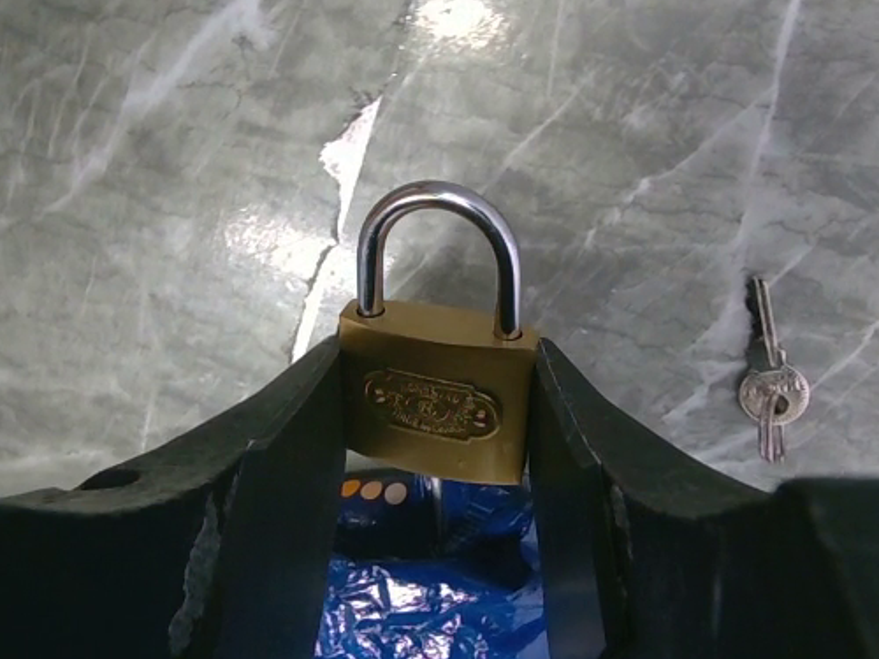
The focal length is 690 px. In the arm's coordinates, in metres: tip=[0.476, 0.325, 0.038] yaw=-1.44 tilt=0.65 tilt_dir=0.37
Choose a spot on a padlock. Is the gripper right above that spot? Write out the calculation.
Padlock: at (436, 412)
Going straight down, the gripper lands at: (438, 348)
Error right in the image ≈ 0.004 m
Error up in the image ≈ -0.005 m
Image right, in the arm's axes = (cos(yaw), sin(yaw)) = (cos(-1.44), sin(-1.44)) = (0.130, -0.991)
Image up, in the arm's axes = (-sin(yaw), cos(yaw)) = (0.991, 0.130)
Move = error right × image right + error up × image up = 0.004 × (0.130, -0.991) + (-0.005) × (0.991, 0.130) = (-0.004, -0.005) m
Target = tip + move = (0.476, 0.325) + (-0.004, -0.005) = (0.472, 0.320) m
Distance to move = √((-0.004)² + (-0.005)²) = 0.006 m
Lined up (within 0.02 m)? 0.006 < 0.02, so yes
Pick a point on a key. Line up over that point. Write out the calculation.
Key: at (769, 389)
Going straight down, the gripper lands at: (438, 348)
Error right in the image ≈ 0.073 m
Error up in the image ≈ -0.013 m
Image right, in the arm's axes = (cos(yaw), sin(yaw)) = (cos(-1.44), sin(-1.44)) = (0.130, -0.991)
Image up, in the arm's axes = (-sin(yaw), cos(yaw)) = (0.991, 0.130)
Move = error right × image right + error up × image up = 0.073 × (0.130, -0.991) + (-0.013) × (0.991, 0.130) = (-0.003, -0.074) m
Target = tip + move = (0.476, 0.325) + (-0.003, -0.074) = (0.473, 0.251) m
Distance to move = √((-0.003)² + (-0.074)²) = 0.074 m
Lined up before moving (within 0.02 m)? 0.074 ≥ 0.02, so no
